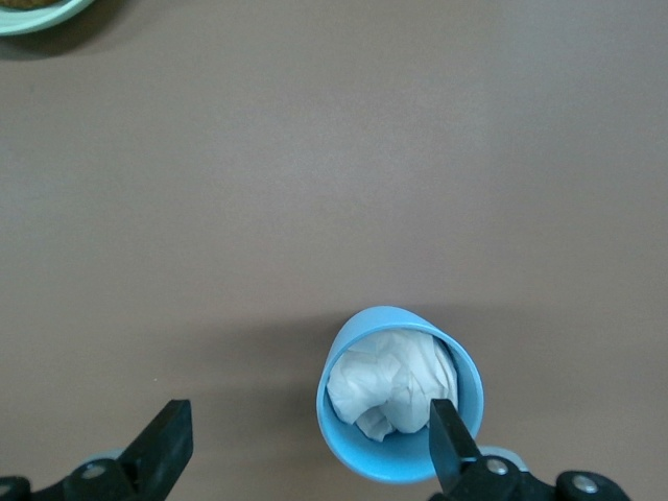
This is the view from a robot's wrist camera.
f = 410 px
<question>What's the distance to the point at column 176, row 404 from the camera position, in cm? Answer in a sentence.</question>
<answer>The point at column 176, row 404 has a depth from the camera of 14.4cm.</answer>
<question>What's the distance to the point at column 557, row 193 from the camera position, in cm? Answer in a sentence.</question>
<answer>The point at column 557, row 193 has a depth from the camera of 28.7cm.</answer>
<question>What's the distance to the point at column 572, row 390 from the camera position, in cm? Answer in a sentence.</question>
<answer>The point at column 572, row 390 has a depth from the camera of 29.5cm.</answer>
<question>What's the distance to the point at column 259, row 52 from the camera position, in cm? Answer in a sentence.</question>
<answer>The point at column 259, row 52 has a depth from the camera of 28.2cm.</answer>
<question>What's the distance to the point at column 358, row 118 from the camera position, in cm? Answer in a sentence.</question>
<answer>The point at column 358, row 118 has a depth from the camera of 28.4cm.</answer>
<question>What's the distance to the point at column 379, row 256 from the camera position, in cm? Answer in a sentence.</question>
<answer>The point at column 379, row 256 has a depth from the camera of 29.0cm.</answer>
